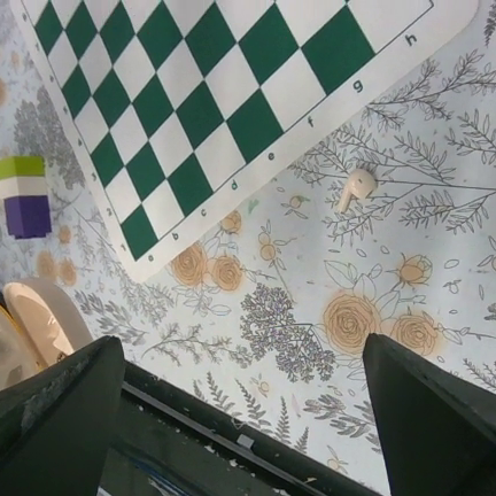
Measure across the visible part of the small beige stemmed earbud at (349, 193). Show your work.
Physical size ≈ 2.9 cm
Endpoints: (336, 207), (370, 174)
Size in pixels = √((370 - 336)² + (207 - 174)²) = 47 px
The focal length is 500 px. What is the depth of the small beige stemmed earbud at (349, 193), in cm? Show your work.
Depth = focal length × physical size / size in pixels = 500 × 2.9 / 47 = 30.9 cm
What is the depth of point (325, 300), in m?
0.332
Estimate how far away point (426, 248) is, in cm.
28.5
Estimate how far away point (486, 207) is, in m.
0.263
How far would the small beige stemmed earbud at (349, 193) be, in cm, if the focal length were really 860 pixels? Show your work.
Depth = focal length × physical size / size in pixels = 860 × 2.9 / 47 = 53.1 cm
